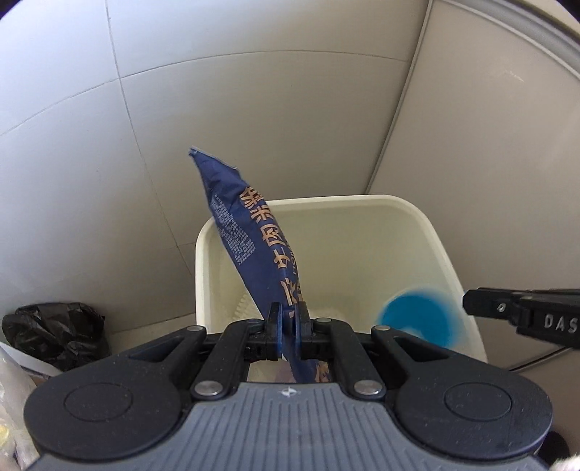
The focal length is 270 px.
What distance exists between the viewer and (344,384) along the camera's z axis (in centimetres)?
6.1

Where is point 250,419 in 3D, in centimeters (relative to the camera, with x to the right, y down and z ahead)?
(-0.8, 4.0, 4.8)

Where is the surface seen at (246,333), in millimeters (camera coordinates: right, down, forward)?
(-15, 33, 87)

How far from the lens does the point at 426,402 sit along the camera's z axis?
0.155ft

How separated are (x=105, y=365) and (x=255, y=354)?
51 millimetres

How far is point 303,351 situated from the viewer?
90mm

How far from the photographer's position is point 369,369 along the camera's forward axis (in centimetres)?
6.5

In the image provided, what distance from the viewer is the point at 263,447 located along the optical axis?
0.131 feet

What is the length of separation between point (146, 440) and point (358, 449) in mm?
43

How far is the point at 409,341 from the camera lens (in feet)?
0.26

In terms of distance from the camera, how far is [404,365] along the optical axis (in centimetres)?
6.4

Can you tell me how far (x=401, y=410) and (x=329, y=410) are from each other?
17mm

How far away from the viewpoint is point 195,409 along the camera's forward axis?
50 millimetres

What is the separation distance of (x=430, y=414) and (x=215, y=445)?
47 mm

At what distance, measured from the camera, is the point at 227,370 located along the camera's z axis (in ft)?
0.21

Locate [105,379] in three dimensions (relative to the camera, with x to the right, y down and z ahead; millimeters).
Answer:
(-50, 38, 51)

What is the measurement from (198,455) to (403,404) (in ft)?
0.15
